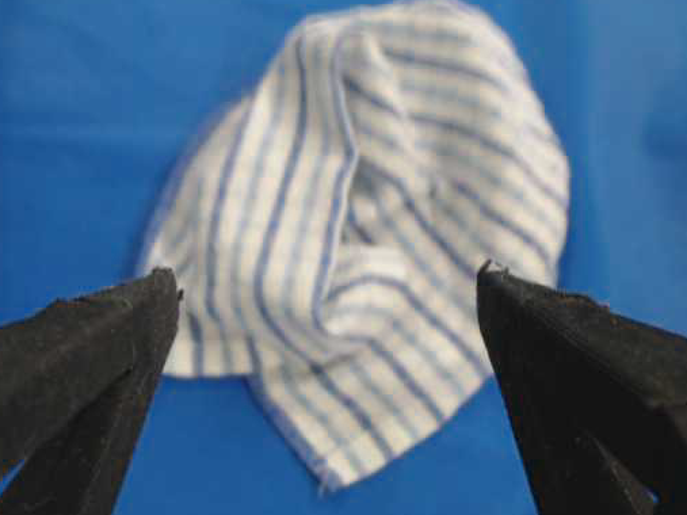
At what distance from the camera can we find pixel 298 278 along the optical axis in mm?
353

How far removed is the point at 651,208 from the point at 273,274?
187 millimetres

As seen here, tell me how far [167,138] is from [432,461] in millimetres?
199

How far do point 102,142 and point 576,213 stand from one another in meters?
0.23

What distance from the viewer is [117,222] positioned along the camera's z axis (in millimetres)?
406

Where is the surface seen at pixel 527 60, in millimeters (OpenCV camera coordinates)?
(94, -100, 442)

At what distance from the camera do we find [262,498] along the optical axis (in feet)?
1.18

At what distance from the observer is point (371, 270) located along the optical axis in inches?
14.87

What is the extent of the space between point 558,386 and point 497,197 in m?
0.26

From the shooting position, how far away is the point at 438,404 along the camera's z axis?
0.38 meters

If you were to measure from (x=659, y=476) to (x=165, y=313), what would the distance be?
0.10m

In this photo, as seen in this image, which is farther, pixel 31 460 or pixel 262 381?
pixel 262 381

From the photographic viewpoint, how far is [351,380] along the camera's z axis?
37.7cm

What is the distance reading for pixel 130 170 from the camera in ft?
1.36

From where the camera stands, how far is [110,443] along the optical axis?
0.442 feet

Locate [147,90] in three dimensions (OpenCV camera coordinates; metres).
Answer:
(-0.099, -0.085, 0.432)

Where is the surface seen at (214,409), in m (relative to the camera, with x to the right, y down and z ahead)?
(-0.056, 0.066, 0.373)

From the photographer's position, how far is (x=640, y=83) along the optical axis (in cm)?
43.8

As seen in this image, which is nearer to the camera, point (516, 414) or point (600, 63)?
point (516, 414)

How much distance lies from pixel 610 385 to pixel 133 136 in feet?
1.16

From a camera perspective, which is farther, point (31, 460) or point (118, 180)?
point (118, 180)
